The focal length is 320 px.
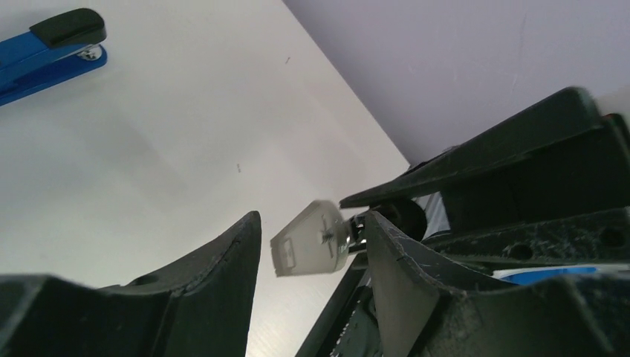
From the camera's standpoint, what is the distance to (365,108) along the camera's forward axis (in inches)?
27.01

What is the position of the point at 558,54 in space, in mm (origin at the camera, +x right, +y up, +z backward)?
(398, 210, -525)

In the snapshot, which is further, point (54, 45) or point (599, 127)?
point (54, 45)

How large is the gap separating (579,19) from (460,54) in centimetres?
17.3

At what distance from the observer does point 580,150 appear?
14.0cm

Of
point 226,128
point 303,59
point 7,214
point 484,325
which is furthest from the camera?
point 303,59

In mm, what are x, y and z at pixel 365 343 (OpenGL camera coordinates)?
(66, -225, -443)

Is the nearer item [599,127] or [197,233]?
[599,127]

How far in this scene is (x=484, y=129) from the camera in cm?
64.3

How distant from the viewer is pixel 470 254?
0.156 meters

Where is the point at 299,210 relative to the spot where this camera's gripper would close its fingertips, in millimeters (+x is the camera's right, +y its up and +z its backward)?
(-24, -25, -320)

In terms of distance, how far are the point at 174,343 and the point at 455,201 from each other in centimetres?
15.0

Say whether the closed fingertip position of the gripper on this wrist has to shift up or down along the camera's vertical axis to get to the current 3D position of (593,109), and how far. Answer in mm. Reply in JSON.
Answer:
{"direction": "up", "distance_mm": 49}

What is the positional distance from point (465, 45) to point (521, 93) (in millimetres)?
134

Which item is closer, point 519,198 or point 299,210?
point 519,198

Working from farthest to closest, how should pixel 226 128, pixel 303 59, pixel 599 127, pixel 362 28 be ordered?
pixel 362 28
pixel 303 59
pixel 226 128
pixel 599 127

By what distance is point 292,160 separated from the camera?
49.8 cm

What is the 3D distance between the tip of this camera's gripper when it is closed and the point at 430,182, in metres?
0.066

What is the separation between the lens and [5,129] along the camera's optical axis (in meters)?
0.295

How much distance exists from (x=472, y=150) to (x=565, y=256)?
0.061 metres

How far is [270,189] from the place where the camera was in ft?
1.483

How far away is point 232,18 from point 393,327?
0.572 m

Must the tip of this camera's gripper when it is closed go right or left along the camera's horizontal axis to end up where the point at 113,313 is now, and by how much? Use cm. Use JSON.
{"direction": "left", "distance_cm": 2.7}

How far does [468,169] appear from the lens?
160 mm

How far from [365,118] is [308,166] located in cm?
21.8

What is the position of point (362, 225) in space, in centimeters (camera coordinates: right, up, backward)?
(2.4, -2.3, -16.9)

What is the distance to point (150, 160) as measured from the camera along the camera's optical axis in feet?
1.197
